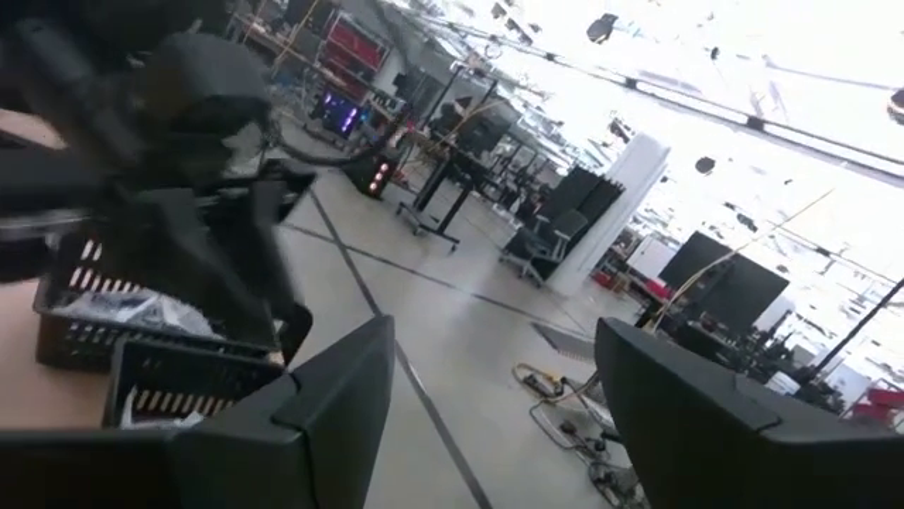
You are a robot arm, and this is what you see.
Operator: right of the claw: the basket at (187, 381)?
Robot: No
Operator: Going 300 mm along the direction the fingers point: short of the basket at (187, 381) still?
Robot: No
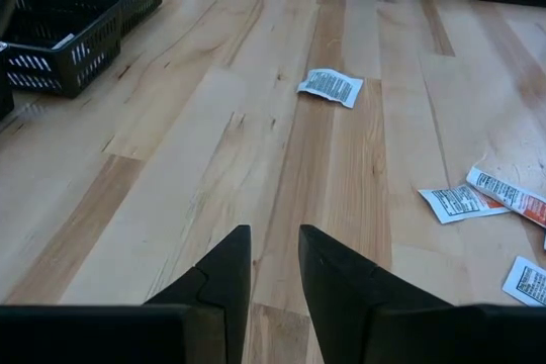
Operator: right of the claw: the orange-and-white packet at (518, 198)?
Robot: Yes
Operator: Going 200 mm along the direction the fingers point: short of the orange-and-white packet at (518, 198) still?
Robot: No
